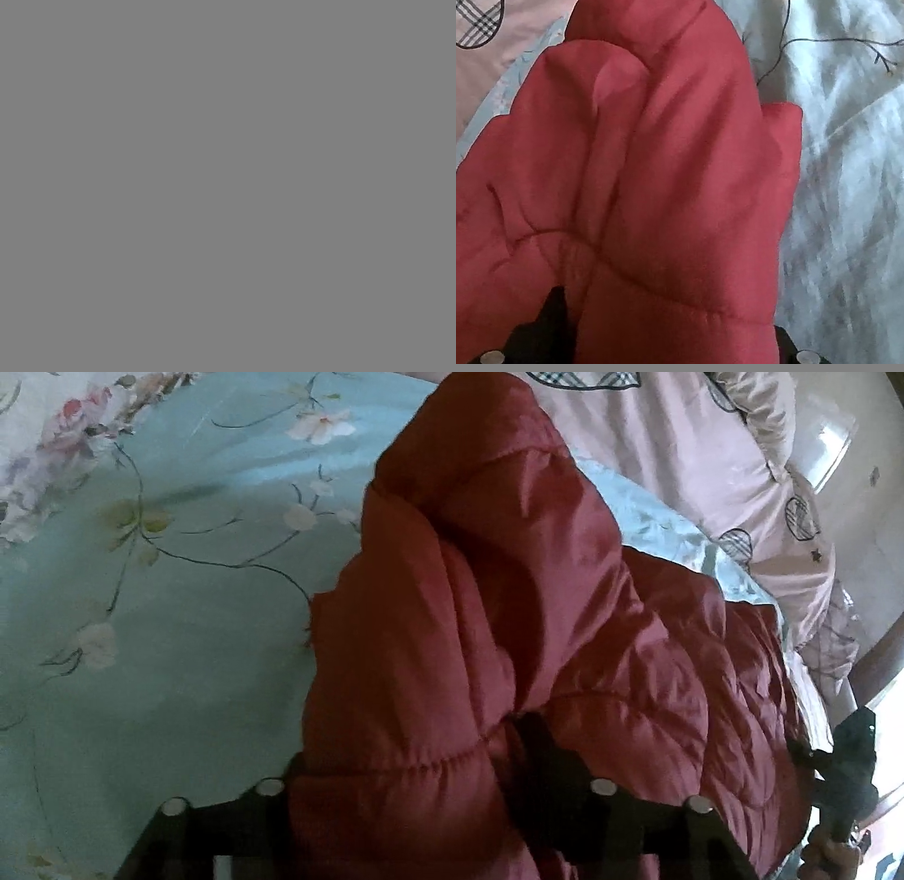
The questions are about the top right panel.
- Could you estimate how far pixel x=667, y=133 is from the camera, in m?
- 0.096 m
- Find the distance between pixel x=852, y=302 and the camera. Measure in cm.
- 11.5 cm
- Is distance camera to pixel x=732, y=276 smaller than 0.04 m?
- nope
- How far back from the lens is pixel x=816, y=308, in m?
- 0.124 m
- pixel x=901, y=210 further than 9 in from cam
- nope
